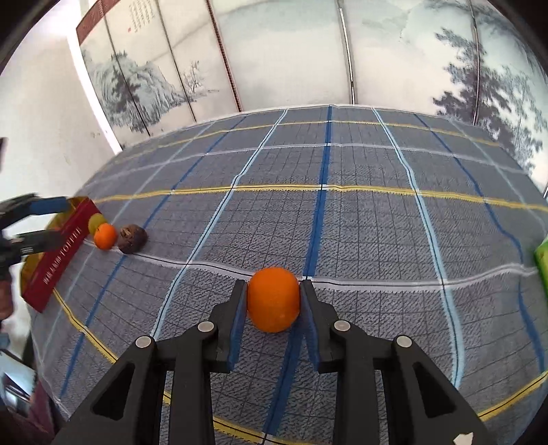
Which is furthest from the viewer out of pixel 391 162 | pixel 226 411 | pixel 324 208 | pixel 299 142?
pixel 299 142

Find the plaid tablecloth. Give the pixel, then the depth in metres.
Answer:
(343, 223), 0.178 metres

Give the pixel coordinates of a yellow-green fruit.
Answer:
(96,221)

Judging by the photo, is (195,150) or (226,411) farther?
(195,150)

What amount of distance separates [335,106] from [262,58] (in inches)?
18.82

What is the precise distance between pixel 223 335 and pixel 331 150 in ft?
0.88

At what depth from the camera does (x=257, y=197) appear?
225mm

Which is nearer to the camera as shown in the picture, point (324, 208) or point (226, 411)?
point (226, 411)

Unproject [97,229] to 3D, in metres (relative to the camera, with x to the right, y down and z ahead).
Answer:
(-0.237, -0.006, 0.213)

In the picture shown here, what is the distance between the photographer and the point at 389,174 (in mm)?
213

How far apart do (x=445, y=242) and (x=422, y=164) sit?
13.5 centimetres

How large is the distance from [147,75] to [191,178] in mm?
1333

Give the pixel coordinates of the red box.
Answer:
[62,253]

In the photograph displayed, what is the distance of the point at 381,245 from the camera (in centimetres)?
15.4

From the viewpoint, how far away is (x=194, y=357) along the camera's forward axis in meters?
0.06

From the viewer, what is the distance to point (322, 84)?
2.126ft

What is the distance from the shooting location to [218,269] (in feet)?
0.56

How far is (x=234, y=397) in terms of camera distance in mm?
99

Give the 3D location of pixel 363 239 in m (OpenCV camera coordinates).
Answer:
(0.074, 0.004, 0.162)

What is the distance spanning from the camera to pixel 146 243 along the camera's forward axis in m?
0.21
